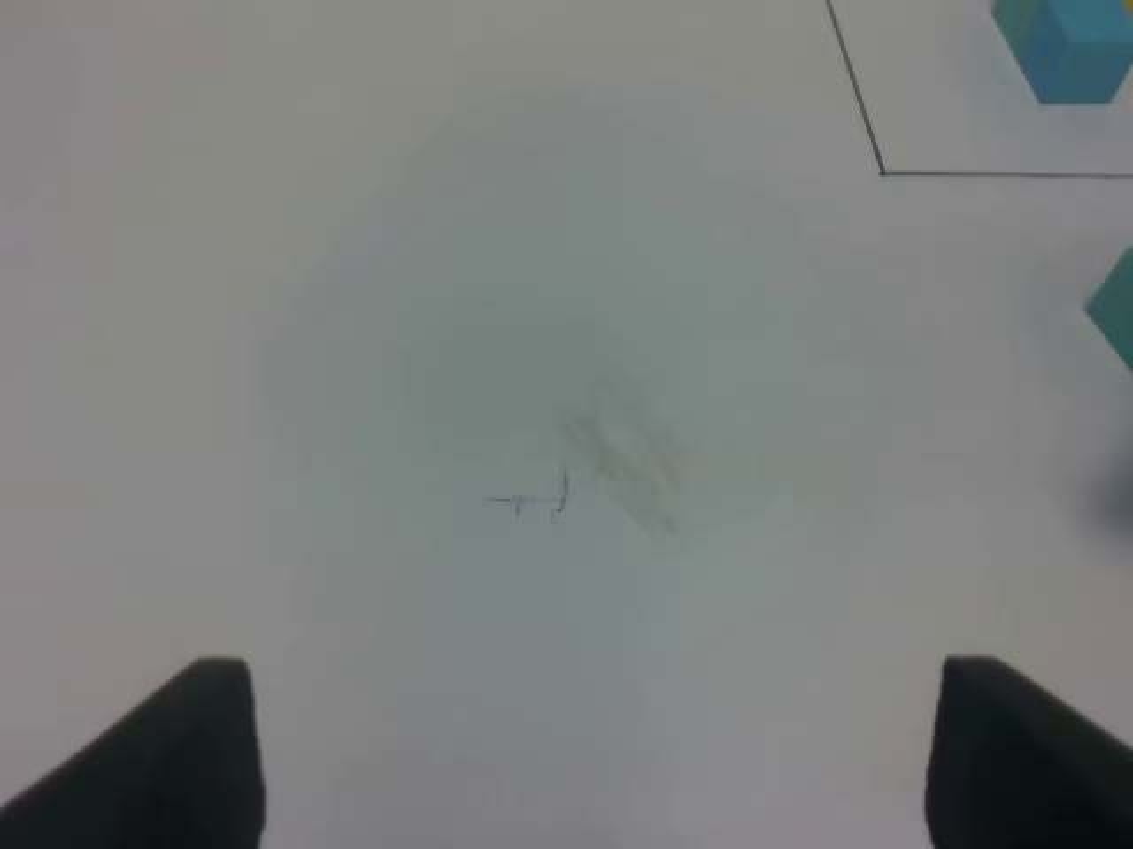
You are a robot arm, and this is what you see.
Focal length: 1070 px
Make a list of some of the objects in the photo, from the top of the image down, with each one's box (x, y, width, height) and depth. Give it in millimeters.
1. blue block: [1020, 0, 113, 104], 480 mm
2. teal block: [1085, 248, 48, 120], 420 mm

